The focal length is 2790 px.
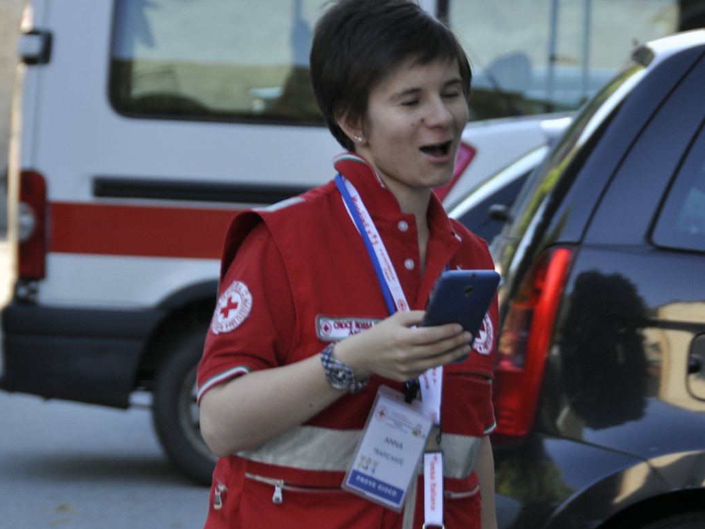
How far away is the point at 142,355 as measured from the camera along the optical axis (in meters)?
13.4

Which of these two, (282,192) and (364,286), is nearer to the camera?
(364,286)

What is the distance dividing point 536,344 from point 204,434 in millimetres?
2590

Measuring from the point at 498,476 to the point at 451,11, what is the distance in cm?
760

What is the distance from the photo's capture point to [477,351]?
13.9 ft

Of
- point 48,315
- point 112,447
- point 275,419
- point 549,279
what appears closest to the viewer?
point 275,419

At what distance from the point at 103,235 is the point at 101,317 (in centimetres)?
41

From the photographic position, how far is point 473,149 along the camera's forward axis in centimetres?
1334

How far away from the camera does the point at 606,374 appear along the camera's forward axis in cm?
644

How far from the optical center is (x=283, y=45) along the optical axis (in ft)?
45.7

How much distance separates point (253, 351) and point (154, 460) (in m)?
11.2

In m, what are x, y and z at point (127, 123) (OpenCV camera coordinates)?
(-1.10, -0.69, 13.62)

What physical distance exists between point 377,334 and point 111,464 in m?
11.1

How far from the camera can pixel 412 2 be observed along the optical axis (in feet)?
14.1

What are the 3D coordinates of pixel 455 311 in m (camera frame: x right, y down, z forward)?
(0.14, 0.06, 3.69)

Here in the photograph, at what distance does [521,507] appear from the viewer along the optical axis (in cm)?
644

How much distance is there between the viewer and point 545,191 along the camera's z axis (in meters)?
7.03

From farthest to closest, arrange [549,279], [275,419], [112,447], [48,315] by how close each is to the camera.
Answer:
[112,447] > [48,315] > [549,279] > [275,419]

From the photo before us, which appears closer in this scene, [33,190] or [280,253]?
[280,253]

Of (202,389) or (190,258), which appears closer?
(202,389)

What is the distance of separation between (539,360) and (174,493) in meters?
7.04

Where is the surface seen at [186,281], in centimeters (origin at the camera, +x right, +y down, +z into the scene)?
(-80, 8, 1335)

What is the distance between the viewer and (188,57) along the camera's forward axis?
13899mm
